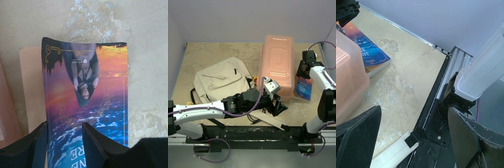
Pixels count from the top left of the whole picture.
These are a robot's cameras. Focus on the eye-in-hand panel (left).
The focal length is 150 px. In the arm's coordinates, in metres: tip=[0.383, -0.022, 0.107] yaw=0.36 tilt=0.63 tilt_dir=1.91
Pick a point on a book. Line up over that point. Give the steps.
Book: pixel (88, 84)
Where the gripper would land: (65, 111)
Error right in the image ≈ 0.033 m
Error up in the image ≈ 0.031 m
Image right, in the arm's axes = (cos(yaw), sin(yaw)) = (cos(0.36), sin(0.36)) = (0.936, 0.352)
Image up, in the arm's axes = (-sin(yaw), cos(yaw)) = (-0.352, 0.936)
Move = error right * image right + error up * image up = 0.033 * (0.936, 0.352) + 0.031 * (-0.352, 0.936) = (0.020, 0.041) m
New position = tip + move = (0.383, -0.022) + (0.020, 0.041) = (0.403, 0.019) m
Length of the move = sqrt(0.020^2 + 0.041^2) = 0.046 m
Lined up before moving (within 0.02 m)? 0.046 >= 0.02, so no
